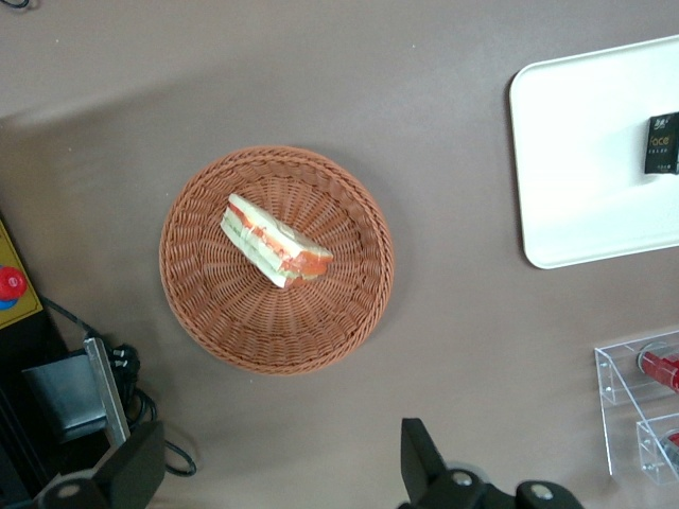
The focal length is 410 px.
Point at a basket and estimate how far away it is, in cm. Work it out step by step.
Location: (203, 309)
Edges: (160, 260), (393, 260)
Apparent size = 393 - 160 = 233 px
Real size ~ 28.9 cm
Distance = focal length * real size / apparent size = 410 * 28.9 / 233 = 50.9 cm
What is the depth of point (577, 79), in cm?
52.1
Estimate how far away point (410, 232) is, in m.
0.563
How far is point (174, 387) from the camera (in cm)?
60.9
